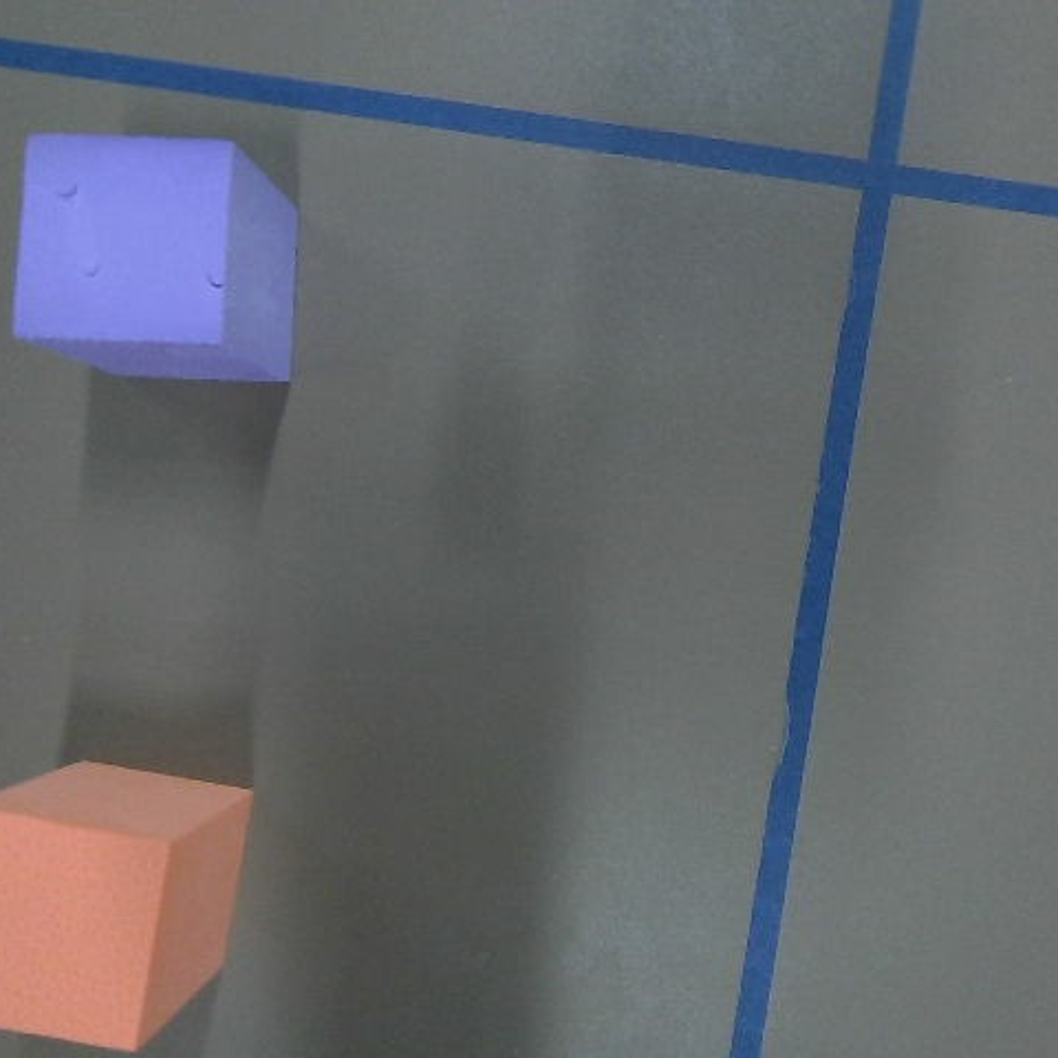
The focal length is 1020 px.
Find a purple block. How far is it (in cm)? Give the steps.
Pixel: (157, 243)
Opposite edges: (21, 251), (294, 263)
Size in pixels = √((294 - 21)² + (263 - 251)²) = 273 px
Actual size ≈ 8.2 cm
Depth = focal length · actual size / size in pixels = 1020 · 8.2 / 273 = 30.6 cm
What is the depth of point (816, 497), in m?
0.348
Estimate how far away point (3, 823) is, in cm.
28.6
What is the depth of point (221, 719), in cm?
34.9
